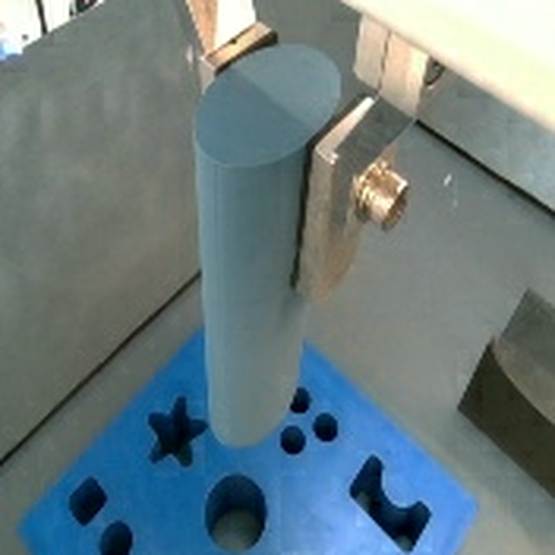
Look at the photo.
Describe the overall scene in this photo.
A metal gripper holds a smooth, grey-blue cylinder upright above a blue board with variously shaped cutouts. The board rests on a grey surface, and a dark, angular object sits off to the right.
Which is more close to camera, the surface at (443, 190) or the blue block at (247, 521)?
blue block at (247, 521)
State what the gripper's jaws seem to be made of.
The jaws seem to be made of metal.
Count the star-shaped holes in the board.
There is one star-shaped hole.
